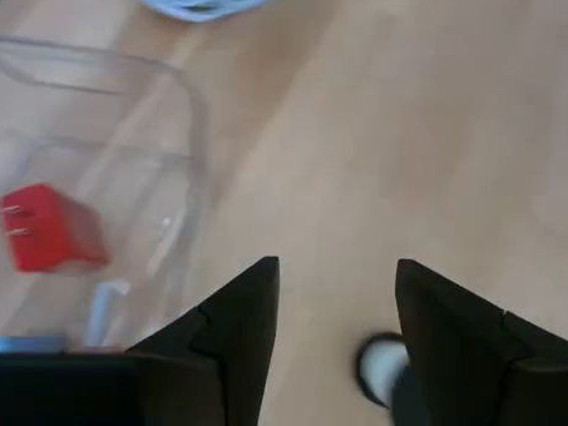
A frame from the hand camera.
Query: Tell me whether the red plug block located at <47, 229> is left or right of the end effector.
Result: left
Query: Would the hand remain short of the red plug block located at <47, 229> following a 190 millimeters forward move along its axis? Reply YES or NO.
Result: NO
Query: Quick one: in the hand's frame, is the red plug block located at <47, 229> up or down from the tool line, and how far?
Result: down: 32 millimeters
